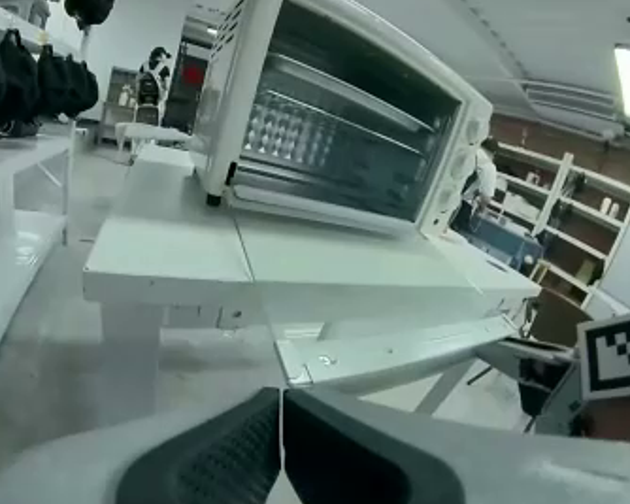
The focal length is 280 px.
At what distance from the camera does the point at (504, 44) appear, in centimetres?
Answer: 275.5 cm
the camera and the point at (231, 242) less than 36 cm apart?
Answer: yes
Is the point at (112, 438) or the point at (61, 318) the nearer one?
Answer: the point at (112, 438)
In terms of distance to the camera, which is greater: the point at (249, 372) or the point at (366, 33)?
Answer: the point at (249, 372)
